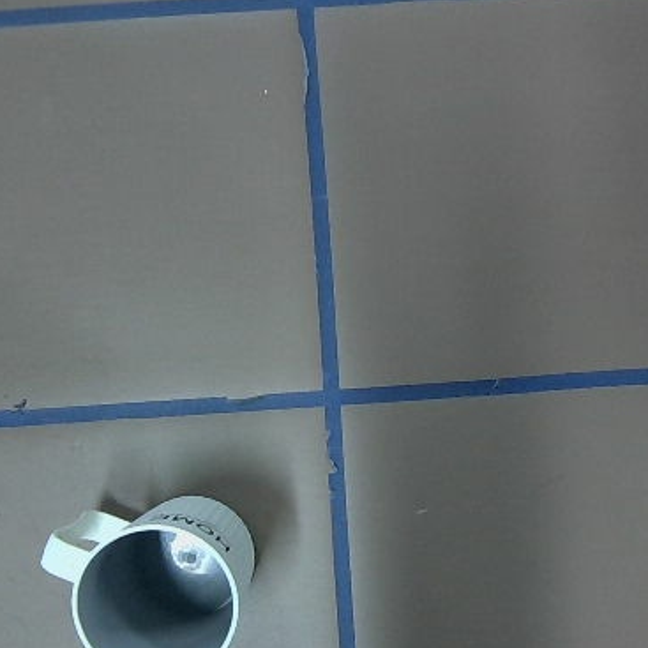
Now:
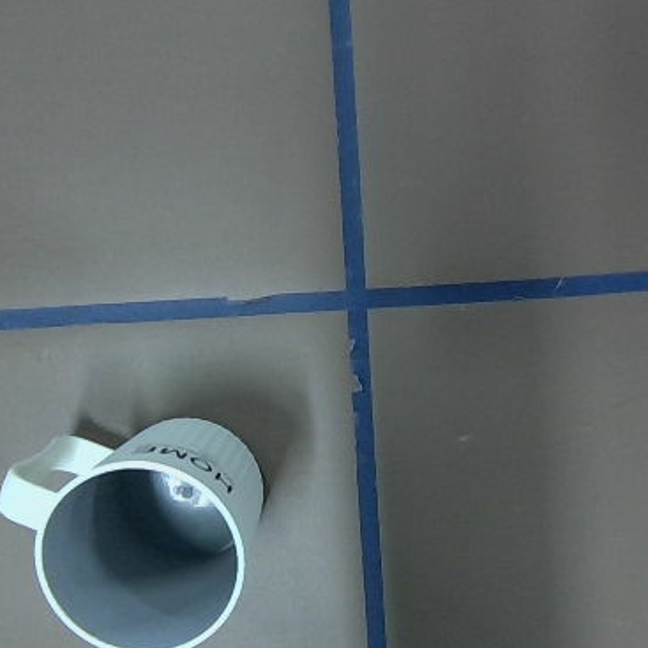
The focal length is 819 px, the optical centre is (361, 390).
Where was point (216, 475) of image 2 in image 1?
[216, 538]
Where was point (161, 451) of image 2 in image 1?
[173, 518]
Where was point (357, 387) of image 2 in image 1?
[332, 469]
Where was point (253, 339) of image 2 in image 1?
[247, 430]
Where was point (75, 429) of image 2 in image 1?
[99, 506]
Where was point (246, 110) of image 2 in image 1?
[243, 250]
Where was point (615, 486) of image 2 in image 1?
[548, 551]
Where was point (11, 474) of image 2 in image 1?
[53, 536]
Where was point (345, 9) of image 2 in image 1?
[321, 174]
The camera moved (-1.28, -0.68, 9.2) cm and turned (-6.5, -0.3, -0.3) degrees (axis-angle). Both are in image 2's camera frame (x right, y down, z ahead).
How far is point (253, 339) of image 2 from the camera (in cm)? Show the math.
Same point in image 1: (247, 430)
Lens distortion: small
Corrected for the turn = (247, 430) rotated by (6.5, 0.3, 0.3) degrees = (251, 336)
Shift in y = 336 - 339 = -3 px, too small to triangulate
Depth by eye ≈ 40.8 cm
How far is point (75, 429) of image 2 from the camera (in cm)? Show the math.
Same point in image 1: (99, 506)
Lens distortion: small
Corrected for the turn = (99, 506) rotated by (6.5, 0.3, 0.3) degrees = (106, 411)
Shift in x = 106 - 75 = 31 px
Pixels from centre = 106 - 361 = -255 px
Depth = (focal length × move right - pixels from centre × move ahead) / shift = (819 × (-1.28) - (-255) × 9.2) / 31 = (-1048.32 - (-2346)) / 31 = 1297.68 / 31 = 41.9 cm
